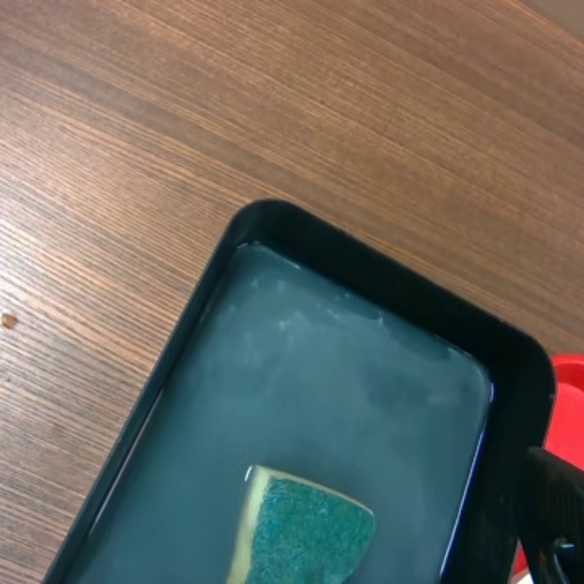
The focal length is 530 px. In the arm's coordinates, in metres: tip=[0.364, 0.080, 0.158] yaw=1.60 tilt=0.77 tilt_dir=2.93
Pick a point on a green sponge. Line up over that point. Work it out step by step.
Green sponge: pixel (307, 528)
Spot straight below the gripper: (173, 459)
Gap right in the image ≈ 0.066 m
Gap up in the image ≈ -0.031 m
Image right, in the arm's axes = (cos(yaw), sin(yaw)) = (cos(1.60), sin(1.60)) = (-0.029, 1.000)
Image up, in the arm's axes = (-sin(yaw), cos(yaw)) = (-1.000, -0.029)
Move = gap right * image right + gap up * image up = 0.066 * (-0.029, 1.000) + (-0.031) * (-1.000, -0.029) = (0.029, 0.067) m
Goal = tip + move = (0.364, 0.080) + (0.029, 0.067) = (0.393, 0.147) m
Length of the move = sqrt(0.029^2 + 0.067^2) = 0.073 m
Lined up before the move (within 0.02 m)? 0.073 >= 0.02, so no
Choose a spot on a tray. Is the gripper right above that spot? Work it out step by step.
Tray: pixel (339, 378)
Spot straight below the gripper: (173, 459)
Gap right in the image ≈ 0.086 m
Gap up in the image ≈ 0.041 m
Image right, in the arm's axes = (cos(yaw), sin(yaw)) = (cos(1.60), sin(1.60)) = (-0.029, 1.000)
Image up, in the arm's axes = (-sin(yaw), cos(yaw)) = (-1.000, -0.029)
Move = gap right * image right + gap up * image up = 0.086 * (-0.029, 1.000) + 0.041 * (-1.000, -0.029) = (-0.043, 0.085) m
Goal = tip + move = (0.364, 0.080) + (-0.043, 0.085) = (0.321, 0.165) m
Length of the move = sqrt((-0.043)^2 + 0.085^2) = 0.095 m
Lined up (within 0.02 m)? 0.095 >= 0.02, so no
